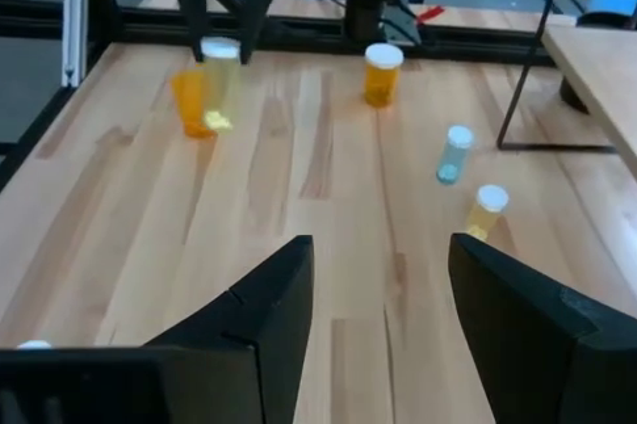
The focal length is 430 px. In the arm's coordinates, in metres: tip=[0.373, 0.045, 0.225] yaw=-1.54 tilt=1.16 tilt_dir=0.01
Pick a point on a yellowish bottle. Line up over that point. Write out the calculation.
Yellowish bottle: pixel (487, 212)
Spot straight below the gripper: below the image
Gap right in the image ≈ 0.116 m
Gap up in the image ≈ 0.183 m
Image right, in the arm's axes = (cos(yaw), sin(yaw)) = (cos(-1.54), sin(-1.54)) = (0.031, -1.000)
Image up, in the arm's axes = (-sin(yaw), cos(yaw)) = (1.000, 0.031)
Move = gap right · image right + gap up · image up = 0.116 · (0.031, -1.000) + 0.183 · (1.000, 0.031) = (0.187, -0.110) m
Target = tip + move = (0.373, 0.045) + (0.187, -0.110) = (0.560, -0.065) m
Distance to move = √(0.187² + (-0.110)²) = 0.217 m
Lined up before moving (within 0.02 m)? 0.217 ≥ 0.02, so no
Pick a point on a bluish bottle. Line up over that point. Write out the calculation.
Bluish bottle: pixel (453, 155)
Spot straight below the gripper: below the image
Gap right in the image ≈ 0.102 m
Gap up in the image ≈ 0.267 m
Image right, in the arm's axes = (cos(yaw), sin(yaw)) = (cos(-1.54), sin(-1.54)) = (0.031, -1.000)
Image up, in the arm's axes = (-sin(yaw), cos(yaw)) = (1.000, 0.031)
Move = gap right · image right + gap up · image up = 0.102 · (0.031, -1.000) + 0.267 · (1.000, 0.031) = (0.270, -0.094) m
Target = tip + move = (0.373, 0.045) + (0.270, -0.094) = (0.643, -0.049) m
Distance to move = √(0.270² + (-0.094)²) = 0.286 m
Lined up before moving (within 0.02 m)? 0.286 ≥ 0.02, so no
